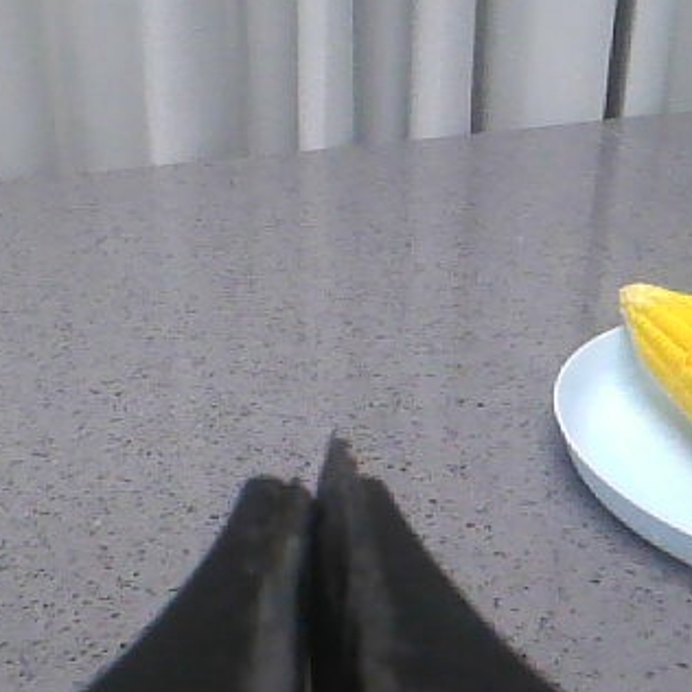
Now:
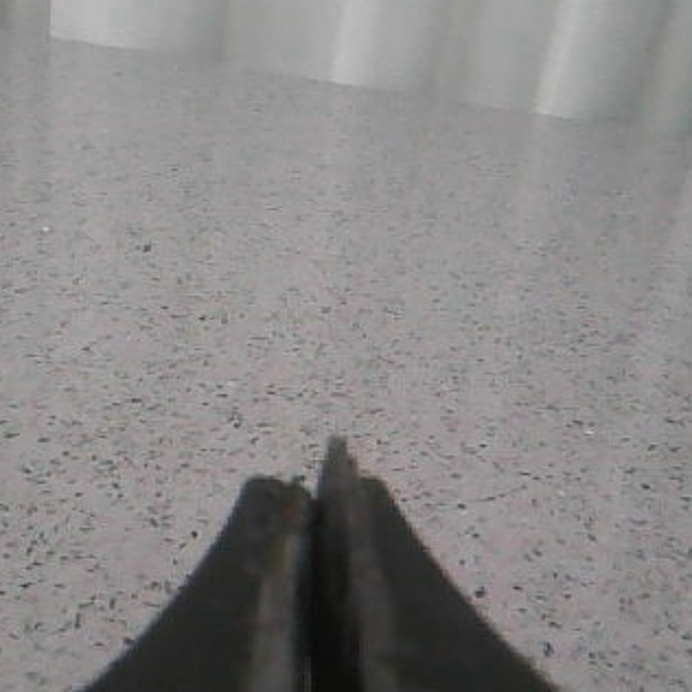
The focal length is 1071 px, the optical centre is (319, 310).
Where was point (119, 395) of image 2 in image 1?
out of view
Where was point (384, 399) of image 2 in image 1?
[44, 556]
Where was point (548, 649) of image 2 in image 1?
out of view
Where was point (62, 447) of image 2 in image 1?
out of view
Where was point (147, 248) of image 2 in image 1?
out of view
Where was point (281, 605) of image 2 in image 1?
on the gripper
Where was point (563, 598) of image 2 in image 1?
out of view
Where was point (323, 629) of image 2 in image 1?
on the gripper
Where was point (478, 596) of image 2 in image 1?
out of view
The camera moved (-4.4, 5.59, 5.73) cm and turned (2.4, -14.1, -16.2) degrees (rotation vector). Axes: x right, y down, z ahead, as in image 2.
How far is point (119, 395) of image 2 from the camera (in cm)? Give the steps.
In image 1: out of view, so can't triangulate
Estimated depth ≈ 29.9 cm
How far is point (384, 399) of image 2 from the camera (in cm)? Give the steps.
In image 1: (44, 556)
Lens distortion: small
Without the rotation = (44, 556) rotated by (-2.4, 14.1, 16.2) degrees = (247, 545)
Shift in y = 545 - 399 = 146 px
Pixels from centre = 545 - 310 = 235 px
Depth = (focal length * move down - pixels from centre * move ahead) / shift = (1071 * 5.59 - 235 * 5.73) / 146 = (5986.89 - 1346.55) / 146 = 4640.34 / 146 = 31.8 cm
